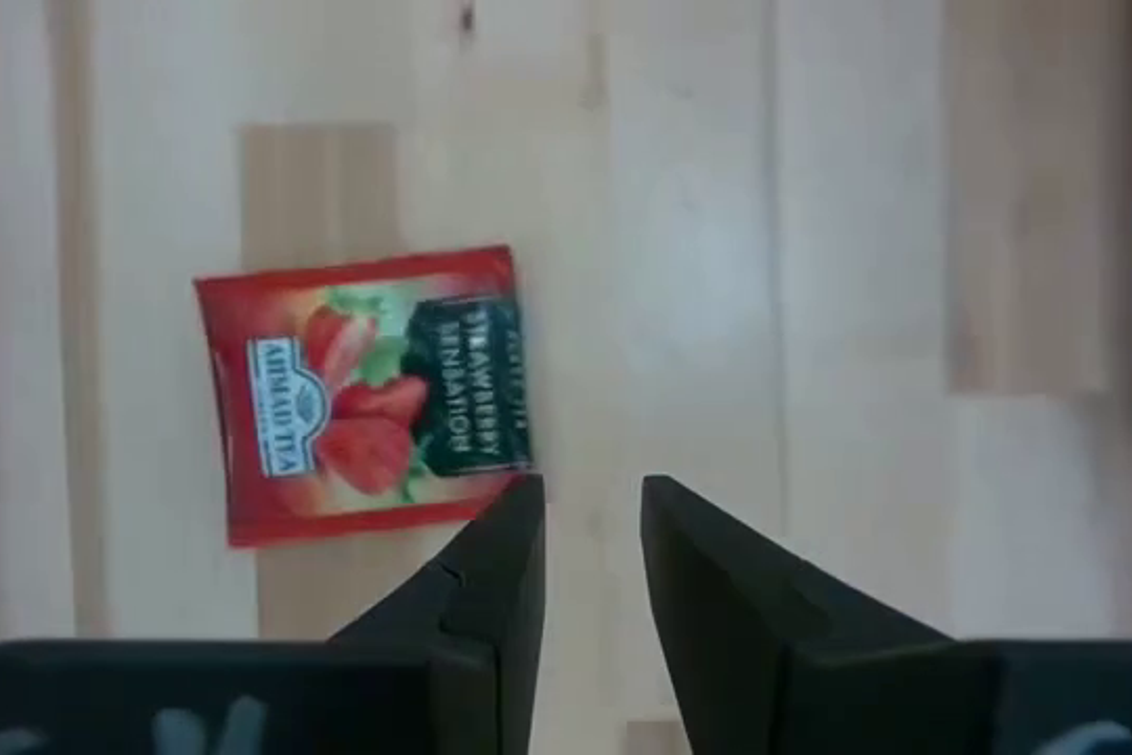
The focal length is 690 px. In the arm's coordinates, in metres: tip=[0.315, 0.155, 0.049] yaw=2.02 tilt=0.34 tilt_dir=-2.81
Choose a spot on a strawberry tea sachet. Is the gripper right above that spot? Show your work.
Strawberry tea sachet: at (365, 353)
Spot straight below the gripper: (561, 450)
Gap right in the image ≈ -0.048 m
Gap up in the image ≈ 0.024 m
Image right, in the arm's axes = (cos(yaw), sin(yaw)) = (cos(2.02), sin(2.02)) = (-0.434, 0.901)
Image up, in the arm's axes = (-sin(yaw), cos(yaw)) = (-0.901, -0.434)
Move = gap right × image right + gap up × image up = -0.048 × (-0.434, 0.901) + 0.024 × (-0.901, -0.434) = (-0.001, -0.054) m
Goal = tip + move = (0.315, 0.155) + (-0.001, -0.054) = (0.314, 0.101) m
Length of the move = √((-0.001)² + (-0.054)²) = 0.054 m
Lined up (within 0.02 m)? 0.054 ≥ 0.02, so no
